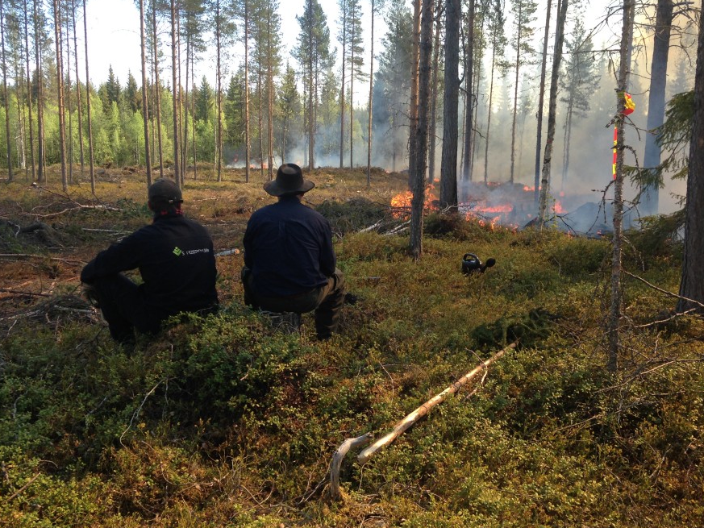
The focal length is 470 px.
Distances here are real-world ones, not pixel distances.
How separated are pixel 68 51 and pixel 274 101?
19730 mm

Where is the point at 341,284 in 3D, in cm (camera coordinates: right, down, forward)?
(-12, 23, 553)

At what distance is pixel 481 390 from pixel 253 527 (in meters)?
2.52

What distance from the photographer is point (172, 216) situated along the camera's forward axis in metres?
4.88

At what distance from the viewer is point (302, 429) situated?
13.3 feet

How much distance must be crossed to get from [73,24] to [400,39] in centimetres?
2107

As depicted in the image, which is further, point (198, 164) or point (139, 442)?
point (198, 164)

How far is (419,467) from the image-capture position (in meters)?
3.60

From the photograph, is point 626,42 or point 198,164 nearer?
point 626,42

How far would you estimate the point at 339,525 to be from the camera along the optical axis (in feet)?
9.78

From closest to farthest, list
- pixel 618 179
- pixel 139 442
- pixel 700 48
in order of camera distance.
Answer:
pixel 139 442, pixel 618 179, pixel 700 48

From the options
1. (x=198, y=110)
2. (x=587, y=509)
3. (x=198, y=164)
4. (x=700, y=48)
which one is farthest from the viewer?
(x=198, y=110)

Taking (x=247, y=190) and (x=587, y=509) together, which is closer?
(x=587, y=509)

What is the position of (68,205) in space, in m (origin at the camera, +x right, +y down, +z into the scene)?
(-9.10, -1.90, 15.26)

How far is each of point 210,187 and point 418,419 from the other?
100.0 feet

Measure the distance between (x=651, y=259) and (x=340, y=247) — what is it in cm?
638

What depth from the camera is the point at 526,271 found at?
28.7ft

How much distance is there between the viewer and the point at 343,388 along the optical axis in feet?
14.6

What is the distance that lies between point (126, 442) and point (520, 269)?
716 centimetres

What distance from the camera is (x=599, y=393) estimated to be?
4.37 metres

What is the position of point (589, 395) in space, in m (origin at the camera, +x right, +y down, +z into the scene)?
(2.24, 1.24, 4.43)

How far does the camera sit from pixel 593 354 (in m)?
4.86

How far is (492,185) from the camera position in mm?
32517
